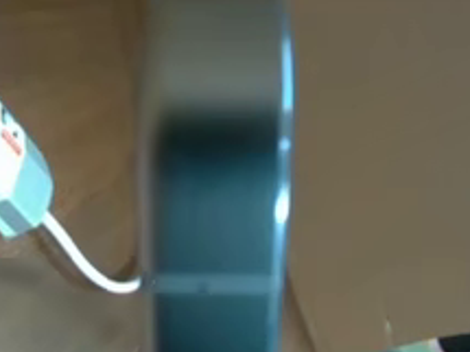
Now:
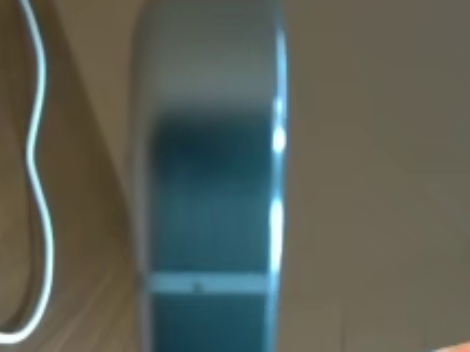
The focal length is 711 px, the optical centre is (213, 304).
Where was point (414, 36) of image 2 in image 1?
out of view
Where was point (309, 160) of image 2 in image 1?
[443, 96]
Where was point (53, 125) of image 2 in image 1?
hidden
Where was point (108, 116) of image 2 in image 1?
hidden
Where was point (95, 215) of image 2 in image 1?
hidden
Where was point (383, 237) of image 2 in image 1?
out of view
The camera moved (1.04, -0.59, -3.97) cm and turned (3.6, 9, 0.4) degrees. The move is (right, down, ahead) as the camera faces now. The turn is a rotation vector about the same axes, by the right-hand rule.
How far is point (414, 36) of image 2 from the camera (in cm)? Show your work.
In image 1: out of view, so can't triangulate
Depth by eye: about 81.3 cm
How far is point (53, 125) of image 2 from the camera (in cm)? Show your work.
In image 1: hidden, so can't triangulate
Depth by eye: about 76.9 cm
